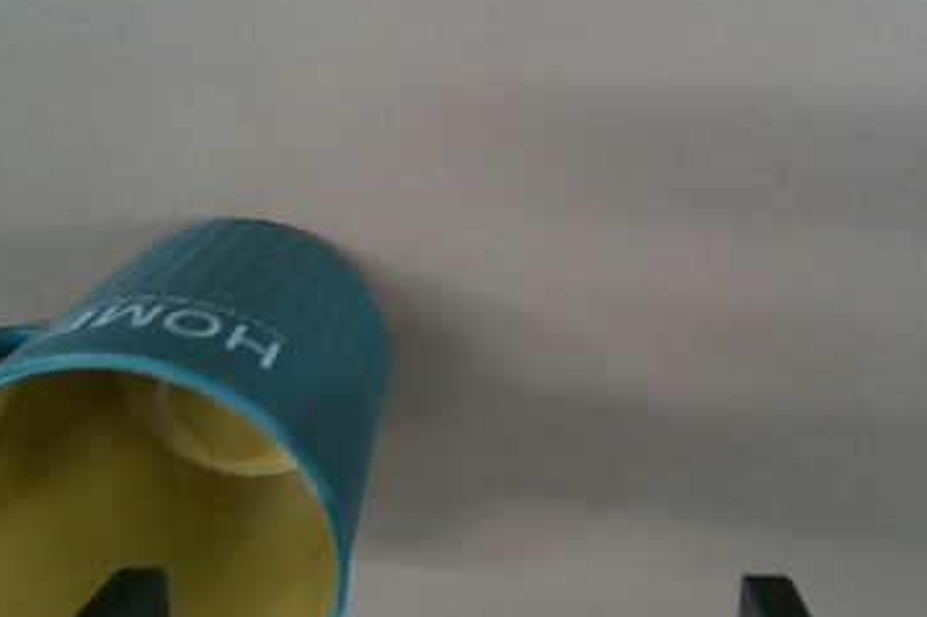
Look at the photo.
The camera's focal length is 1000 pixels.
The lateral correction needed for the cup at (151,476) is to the left.
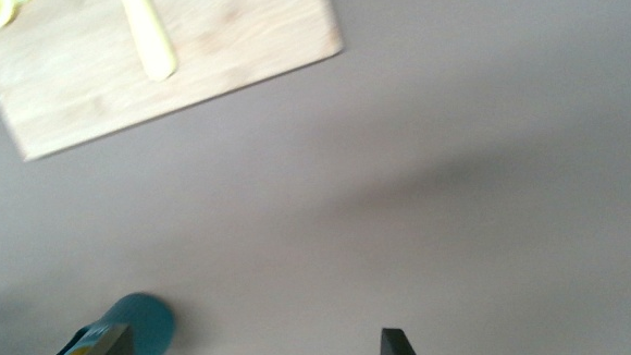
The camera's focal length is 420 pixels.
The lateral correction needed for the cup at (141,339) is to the left.
